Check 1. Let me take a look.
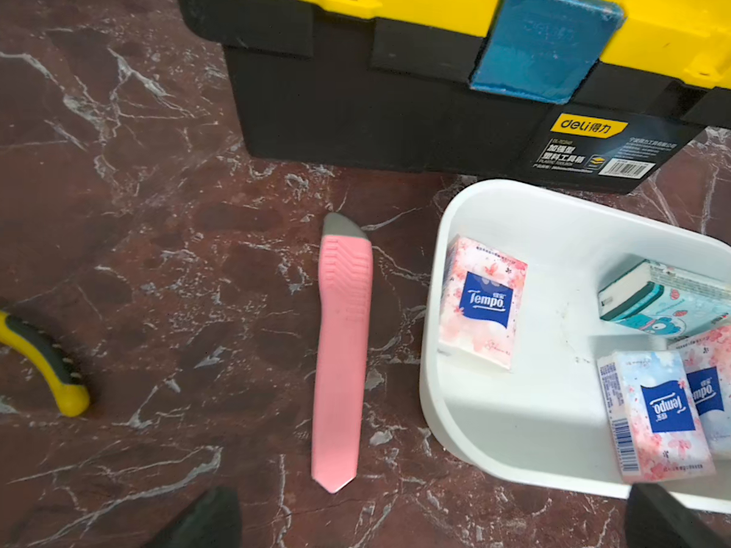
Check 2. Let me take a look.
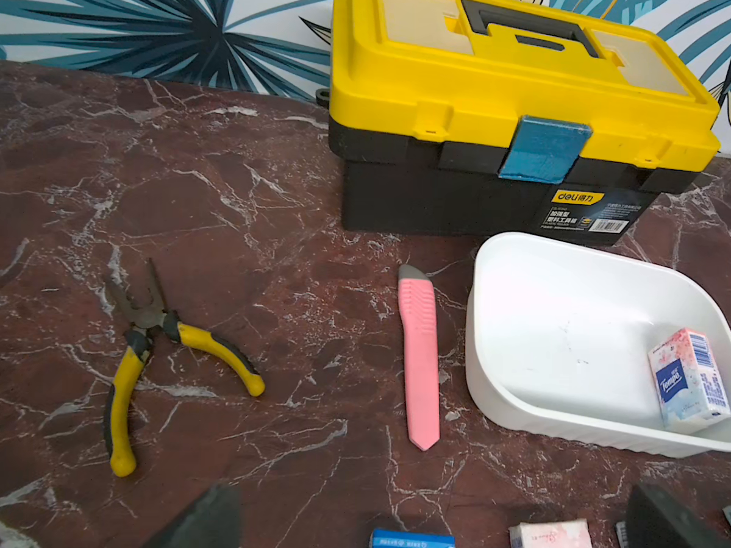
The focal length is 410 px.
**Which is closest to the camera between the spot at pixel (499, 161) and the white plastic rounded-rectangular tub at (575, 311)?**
the spot at pixel (499, 161)

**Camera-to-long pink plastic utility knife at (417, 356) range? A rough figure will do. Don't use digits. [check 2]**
thirty-five centimetres

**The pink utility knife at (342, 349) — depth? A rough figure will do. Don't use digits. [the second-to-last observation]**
twenty-five centimetres

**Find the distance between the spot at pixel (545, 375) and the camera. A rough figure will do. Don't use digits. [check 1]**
twenty-seven centimetres

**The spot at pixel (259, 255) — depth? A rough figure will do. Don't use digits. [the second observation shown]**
forty centimetres

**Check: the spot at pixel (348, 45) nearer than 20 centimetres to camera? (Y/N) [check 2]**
N

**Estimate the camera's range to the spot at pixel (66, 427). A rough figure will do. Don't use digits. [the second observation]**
thirty-one centimetres

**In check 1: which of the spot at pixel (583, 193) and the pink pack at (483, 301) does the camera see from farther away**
the spot at pixel (583, 193)

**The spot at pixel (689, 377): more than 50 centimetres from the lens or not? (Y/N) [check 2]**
N

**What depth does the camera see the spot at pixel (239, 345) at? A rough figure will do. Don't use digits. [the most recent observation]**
thirty-five centimetres

